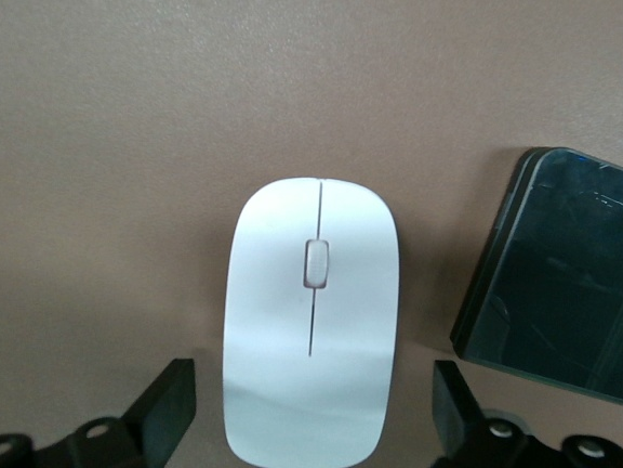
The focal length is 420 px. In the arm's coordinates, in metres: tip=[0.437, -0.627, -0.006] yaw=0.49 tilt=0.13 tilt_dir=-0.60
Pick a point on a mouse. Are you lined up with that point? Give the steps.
Mouse: pixel (313, 322)
Where the gripper would land: (314, 371)
Offset right in the picture ≈ 0.000 m
Offset up in the picture ≈ 0.026 m
Picture right, in the arm's axes = (cos(yaw), sin(yaw)) = (cos(0.49), sin(0.49)) = (0.882, 0.471)
Picture up, in the arm's axes = (-sin(yaw), cos(yaw)) = (-0.471, 0.882)
Move = offset right × picture right + offset up × picture up = 0.000 × (0.882, 0.471) + 0.026 × (-0.471, 0.882) = (-0.012, 0.023) m
Target = tip + move = (0.437, -0.627) + (-0.012, 0.023) = (0.425, -0.604) m
Length of the move = √((-0.012)² + 0.023²) = 0.026 m
Lined up (within 0.02 m)? 0.026 ≥ 0.02, so no
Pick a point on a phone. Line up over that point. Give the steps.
Phone: pixel (575, 274)
Where the gripper would land: (314, 371)
Offset right in the picture ≈ 0.094 m
Offset up in the picture ≈ 0.040 m
Picture right, in the arm's axes = (cos(yaw), sin(yaw)) = (cos(0.49), sin(0.49)) = (0.882, 0.471)
Picture up, in the arm's axes = (-sin(yaw), cos(yaw)) = (-0.471, 0.882)
Move = offset right × picture right + offset up × picture up = 0.094 × (0.882, 0.471) + 0.040 × (-0.471, 0.882) = (0.064, 0.080) m
Target = tip + move = (0.437, -0.627) + (0.064, 0.080) = (0.501, -0.547) m
Length of the move = √(0.064² + 0.080²) = 0.102 m
Lined up before the move (within 0.02 m)? 0.102 ≥ 0.02, so no
